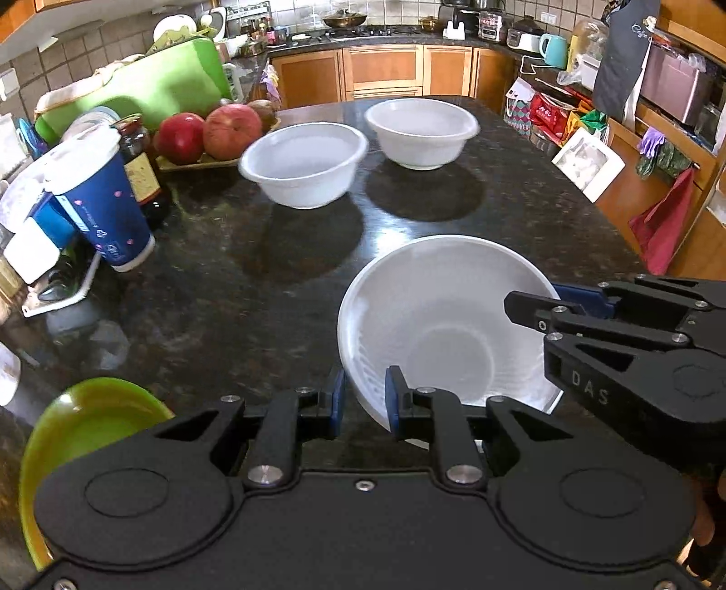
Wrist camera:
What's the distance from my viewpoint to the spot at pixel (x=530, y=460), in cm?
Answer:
6.0 cm.
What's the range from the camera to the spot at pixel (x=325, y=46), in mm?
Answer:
1903 mm.
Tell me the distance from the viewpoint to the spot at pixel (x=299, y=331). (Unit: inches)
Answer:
9.9 in.
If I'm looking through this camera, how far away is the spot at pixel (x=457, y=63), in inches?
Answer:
83.6 in.
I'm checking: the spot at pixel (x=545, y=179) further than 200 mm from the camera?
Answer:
Yep.
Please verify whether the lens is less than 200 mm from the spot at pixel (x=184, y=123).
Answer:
Nope.
